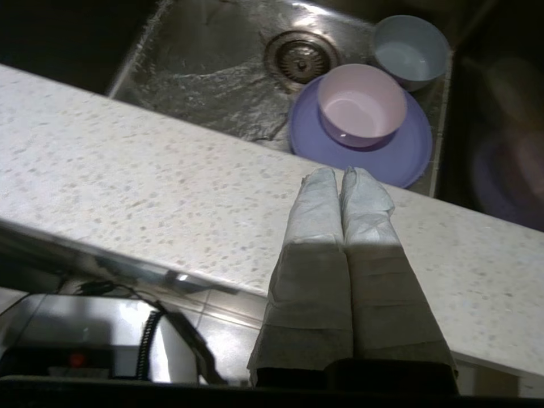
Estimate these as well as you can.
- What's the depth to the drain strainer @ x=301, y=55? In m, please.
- Around 0.570 m.
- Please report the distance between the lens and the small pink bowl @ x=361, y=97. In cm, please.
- That's 52.2 cm.
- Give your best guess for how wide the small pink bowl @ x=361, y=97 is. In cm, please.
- 11.7 cm wide.
